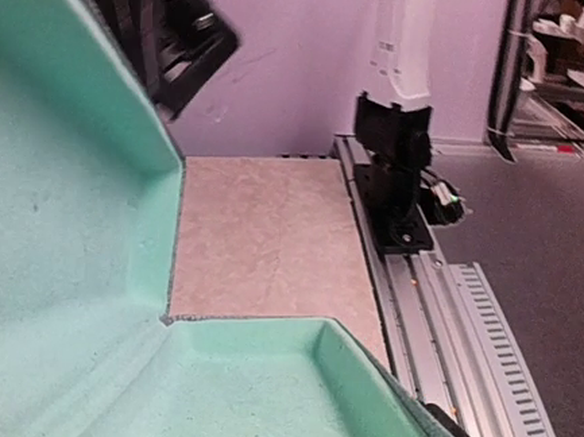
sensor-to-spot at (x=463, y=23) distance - 0.696m
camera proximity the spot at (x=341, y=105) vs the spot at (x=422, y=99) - The spot at (x=422, y=99)
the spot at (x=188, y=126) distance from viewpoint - 0.766m
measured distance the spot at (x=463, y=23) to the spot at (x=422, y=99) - 0.306m
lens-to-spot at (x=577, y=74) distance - 1.170m
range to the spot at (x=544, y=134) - 0.862m
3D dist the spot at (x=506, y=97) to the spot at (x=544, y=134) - 0.188m
